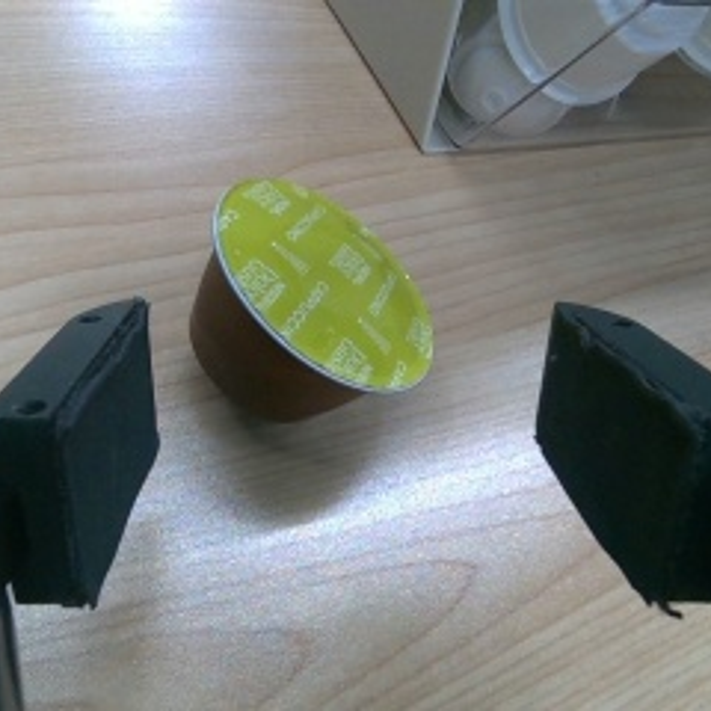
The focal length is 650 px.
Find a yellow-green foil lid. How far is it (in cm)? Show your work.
Pixel: (324, 285)
Endpoints: (229, 191), (420, 381)
Apparent size = √((420 − 229)² + (381 − 191)²) = 269 px
True size ≈ 5.3 cm
Depth = focal length × true size ÷ apparent size = 650 × 5.3 ÷ 269 = 12.8 cm
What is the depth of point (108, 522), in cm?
8.3
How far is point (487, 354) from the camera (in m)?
0.171
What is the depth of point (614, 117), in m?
0.217
